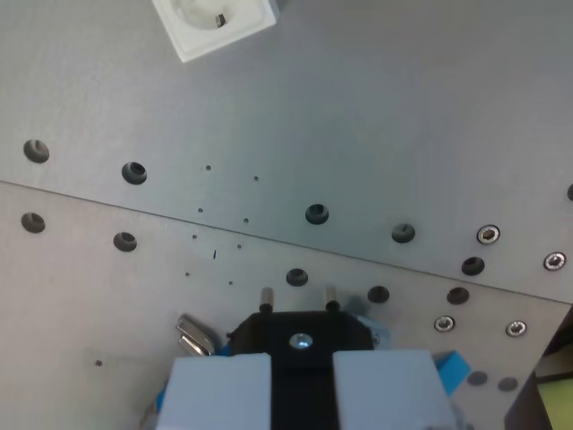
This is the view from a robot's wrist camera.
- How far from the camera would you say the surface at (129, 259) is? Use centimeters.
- 43.7 centimeters.
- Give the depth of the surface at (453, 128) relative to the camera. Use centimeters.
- 38.6 centimeters.
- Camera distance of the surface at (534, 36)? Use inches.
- 14.1 inches.
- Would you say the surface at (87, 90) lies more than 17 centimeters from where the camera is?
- Yes.
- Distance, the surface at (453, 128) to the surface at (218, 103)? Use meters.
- 0.167 meters.
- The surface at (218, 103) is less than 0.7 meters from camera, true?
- Yes.
